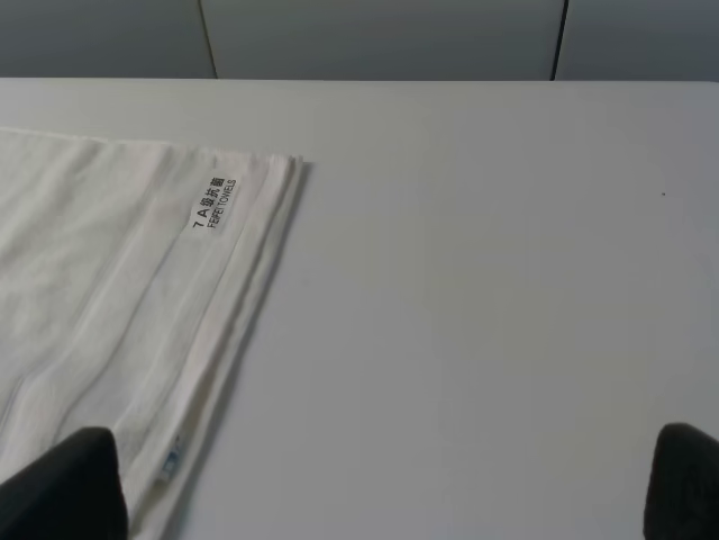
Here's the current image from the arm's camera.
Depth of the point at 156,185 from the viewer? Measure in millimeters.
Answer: About 556 millimeters from the camera.
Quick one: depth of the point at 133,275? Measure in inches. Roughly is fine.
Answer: I'd say 19 inches.
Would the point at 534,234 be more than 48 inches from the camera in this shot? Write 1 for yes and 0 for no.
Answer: 0
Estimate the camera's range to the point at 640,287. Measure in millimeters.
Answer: That's 477 millimeters.
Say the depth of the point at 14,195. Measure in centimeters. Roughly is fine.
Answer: It's roughly 55 centimeters from the lens.
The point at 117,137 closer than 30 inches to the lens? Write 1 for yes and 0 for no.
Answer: 1
